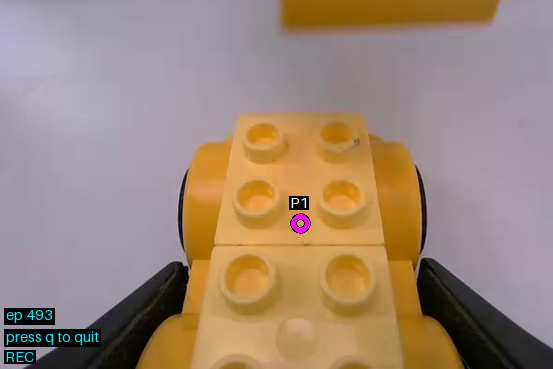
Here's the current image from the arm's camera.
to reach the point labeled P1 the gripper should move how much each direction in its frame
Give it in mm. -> Left 1 mm, up 29 mm, back 13 mm.
